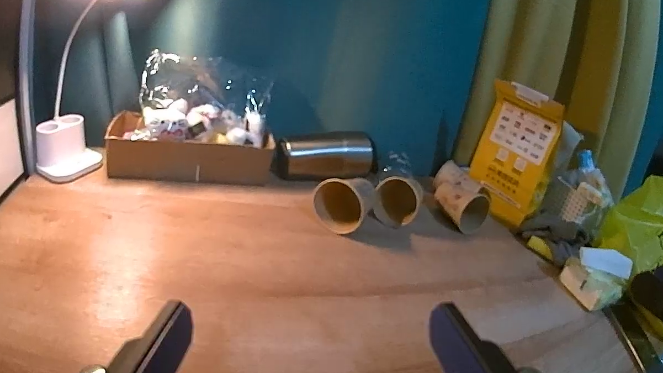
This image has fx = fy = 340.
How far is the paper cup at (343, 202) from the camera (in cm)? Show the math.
True size ≈ 7.5 cm
Edge pixels: (343, 179), (345, 234)
Apparent size = √((345 − 343)² + (234 − 179)²) = 55 px
Depth = focal length × true size ÷ apparent size = 340 × 7.5 ÷ 55 = 46.4 cm
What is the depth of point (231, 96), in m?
0.516
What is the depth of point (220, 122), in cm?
49.3
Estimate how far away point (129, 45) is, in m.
0.428
